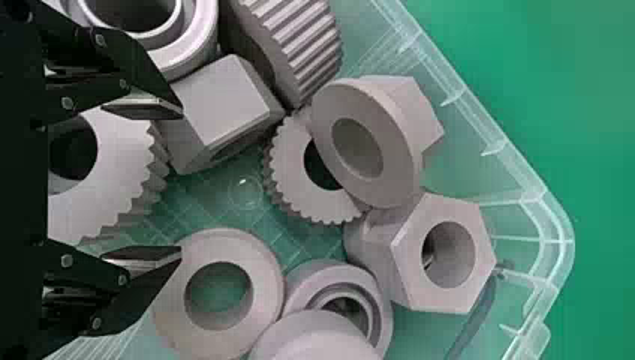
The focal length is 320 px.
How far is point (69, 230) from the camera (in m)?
0.169
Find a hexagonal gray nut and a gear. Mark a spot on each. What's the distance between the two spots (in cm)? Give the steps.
Hexagonal gray nut: at (420, 243), depth ≈ 23.7 cm
Gear: at (327, 206), depth ≈ 27.0 cm
Gap across the image ≈ 7.2 cm
Depth gap = 27.0 - 23.7 = 3.3 cm
Total distance = sqrt(gap across the image^2 + depth gap^2) = sqrt(7.2^2 + 3.3^2) = 7.9 cm
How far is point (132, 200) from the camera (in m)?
0.179
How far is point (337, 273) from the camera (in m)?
0.268
